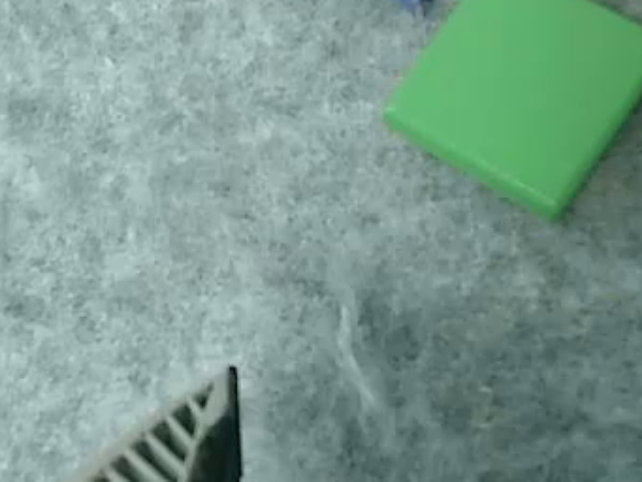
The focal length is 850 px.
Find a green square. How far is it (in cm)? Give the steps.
Position in the image: (528, 81)
Edges: (445, 25), (611, 136)
Apparent span = sqrt((611 - 445)^2 + (136 - 25)^2) = 200 px
Physical span: about 3.4 cm
Depth = focal length * physical span / apparent span = 850 * 3.4 / 200 = 14.4 cm
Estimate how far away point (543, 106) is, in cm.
14.2
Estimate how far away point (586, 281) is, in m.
0.144
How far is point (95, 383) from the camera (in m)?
0.164
